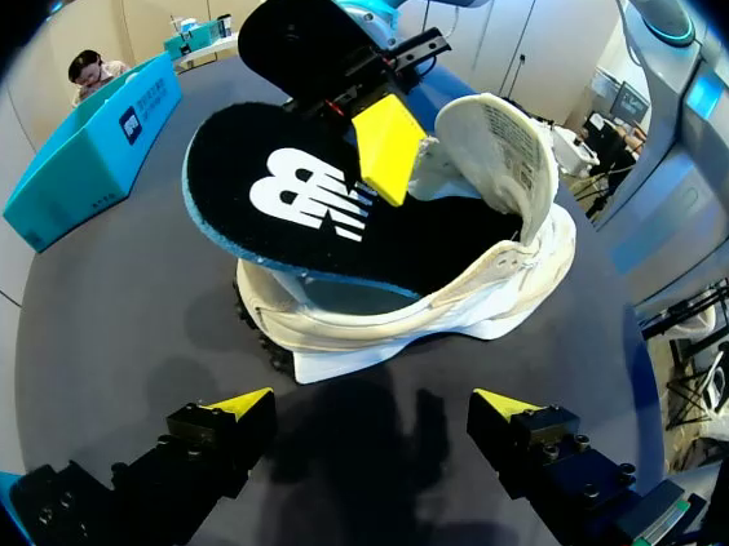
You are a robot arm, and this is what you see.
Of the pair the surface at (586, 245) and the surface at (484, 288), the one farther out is the surface at (586, 245).
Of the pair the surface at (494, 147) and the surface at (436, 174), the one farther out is the surface at (436, 174).
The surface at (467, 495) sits 14 centimetres from the camera.
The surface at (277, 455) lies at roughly 16 centimetres from the camera.
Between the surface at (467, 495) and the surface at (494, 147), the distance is 23 centimetres.
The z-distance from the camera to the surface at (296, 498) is 14 centimetres.
